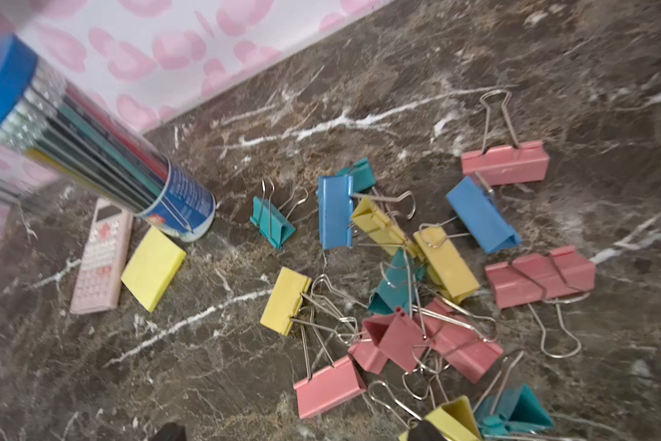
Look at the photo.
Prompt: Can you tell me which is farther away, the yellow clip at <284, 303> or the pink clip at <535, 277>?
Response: The yellow clip.

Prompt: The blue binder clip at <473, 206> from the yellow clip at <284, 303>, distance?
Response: 159 millimeters.

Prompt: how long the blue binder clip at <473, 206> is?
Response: 52 millimeters.

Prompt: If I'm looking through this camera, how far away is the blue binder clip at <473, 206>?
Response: 218 millimeters.

